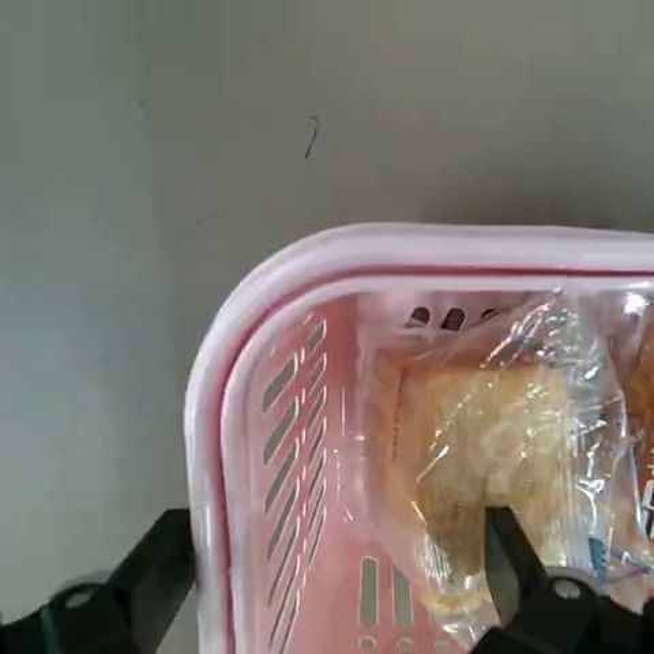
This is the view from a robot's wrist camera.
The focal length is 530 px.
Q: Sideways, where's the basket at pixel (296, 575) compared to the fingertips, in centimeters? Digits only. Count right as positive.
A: -2.3
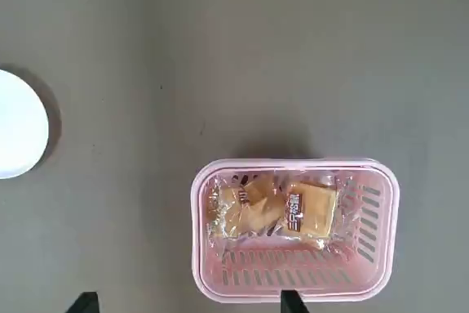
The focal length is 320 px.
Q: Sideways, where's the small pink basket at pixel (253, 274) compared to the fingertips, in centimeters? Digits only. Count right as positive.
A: 7.6
